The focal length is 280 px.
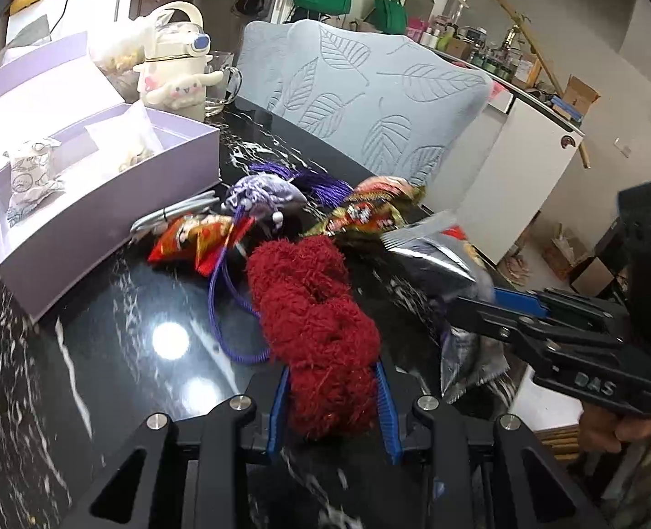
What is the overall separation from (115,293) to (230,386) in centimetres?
10.8

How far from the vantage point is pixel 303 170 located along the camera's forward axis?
1.016ft

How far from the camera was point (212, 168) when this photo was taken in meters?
0.242

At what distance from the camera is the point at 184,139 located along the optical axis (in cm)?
24.9

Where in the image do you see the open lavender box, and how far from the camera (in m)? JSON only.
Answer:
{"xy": [104, 224], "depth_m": 0.158}

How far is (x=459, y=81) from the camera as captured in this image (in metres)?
0.343

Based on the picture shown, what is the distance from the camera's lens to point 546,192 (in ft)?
3.538

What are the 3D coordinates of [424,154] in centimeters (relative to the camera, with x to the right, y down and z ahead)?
(15.9, -18.0, 41.0)

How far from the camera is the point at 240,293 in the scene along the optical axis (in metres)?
0.181

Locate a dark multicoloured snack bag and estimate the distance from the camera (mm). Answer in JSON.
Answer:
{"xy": [369, 210], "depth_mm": 201}

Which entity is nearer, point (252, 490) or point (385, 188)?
point (252, 490)

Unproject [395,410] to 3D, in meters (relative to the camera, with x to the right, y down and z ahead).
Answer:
(0.021, 0.044, 0.074)

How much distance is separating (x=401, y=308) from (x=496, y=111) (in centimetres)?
143.3

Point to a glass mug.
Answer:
(223, 83)

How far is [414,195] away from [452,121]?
0.853 feet

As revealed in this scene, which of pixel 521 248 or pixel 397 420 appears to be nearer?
pixel 397 420

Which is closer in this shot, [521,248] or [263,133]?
[263,133]

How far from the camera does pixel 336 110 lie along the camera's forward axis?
47.6cm

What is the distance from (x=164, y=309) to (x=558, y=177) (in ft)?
5.230

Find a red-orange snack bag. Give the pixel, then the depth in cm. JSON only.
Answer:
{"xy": [191, 242], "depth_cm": 16.0}

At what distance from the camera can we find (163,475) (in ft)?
0.149

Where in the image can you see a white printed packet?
(31, 174)

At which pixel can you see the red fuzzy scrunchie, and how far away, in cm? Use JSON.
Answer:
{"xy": [319, 320], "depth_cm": 10.2}
